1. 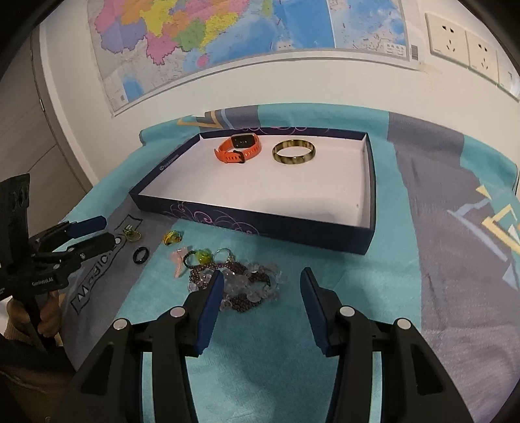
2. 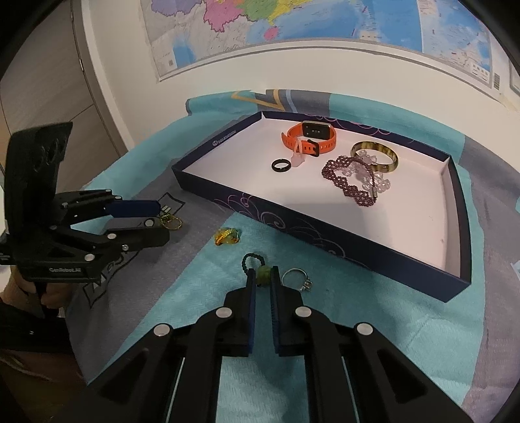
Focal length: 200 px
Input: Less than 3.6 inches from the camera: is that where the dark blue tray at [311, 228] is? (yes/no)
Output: No
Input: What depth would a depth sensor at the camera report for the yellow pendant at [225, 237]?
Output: It's 6.2 inches away.
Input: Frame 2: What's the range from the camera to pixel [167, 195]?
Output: 8.8 inches.
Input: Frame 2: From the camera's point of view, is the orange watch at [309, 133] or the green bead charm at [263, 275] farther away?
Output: The orange watch is deeper.
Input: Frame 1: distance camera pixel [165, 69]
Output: About 13.7 inches from the camera.
